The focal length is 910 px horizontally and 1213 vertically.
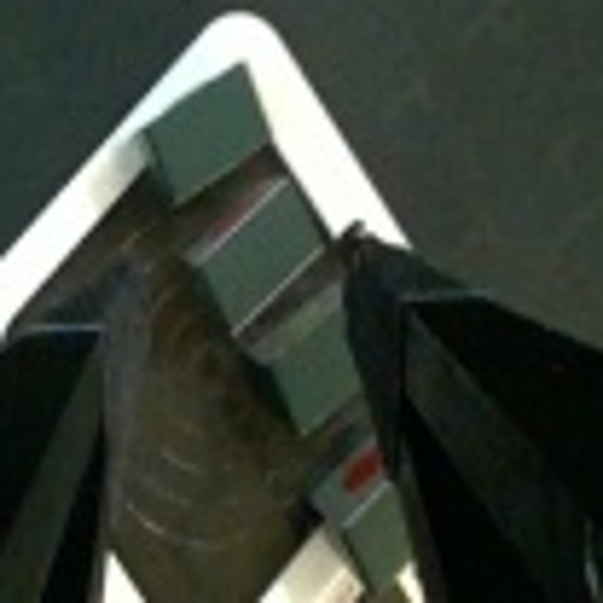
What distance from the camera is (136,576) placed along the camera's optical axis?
0.33 metres

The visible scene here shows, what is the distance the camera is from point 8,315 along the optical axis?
310 millimetres

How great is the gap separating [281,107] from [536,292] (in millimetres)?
133

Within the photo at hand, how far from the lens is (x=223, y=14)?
1.172ft

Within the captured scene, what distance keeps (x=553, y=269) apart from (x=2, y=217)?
226mm

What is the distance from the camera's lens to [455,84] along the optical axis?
0.38 m

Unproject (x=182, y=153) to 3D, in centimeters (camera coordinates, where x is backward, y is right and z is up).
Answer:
(-28.2, -3.7, 3.5)

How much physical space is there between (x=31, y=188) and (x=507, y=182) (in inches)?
7.66

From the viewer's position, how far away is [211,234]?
11.38 inches

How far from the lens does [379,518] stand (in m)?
0.30

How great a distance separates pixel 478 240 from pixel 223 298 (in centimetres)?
14.1

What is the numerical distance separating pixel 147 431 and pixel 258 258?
2.75 inches

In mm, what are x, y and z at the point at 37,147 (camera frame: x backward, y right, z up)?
(-344, -103, 44)

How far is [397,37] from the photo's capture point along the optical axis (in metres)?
0.37

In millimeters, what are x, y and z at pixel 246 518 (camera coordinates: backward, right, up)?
(-331, -20, -57)

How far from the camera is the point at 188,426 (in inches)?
12.80

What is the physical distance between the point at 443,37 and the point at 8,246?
187 millimetres

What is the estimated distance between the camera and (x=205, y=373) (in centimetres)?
32.5
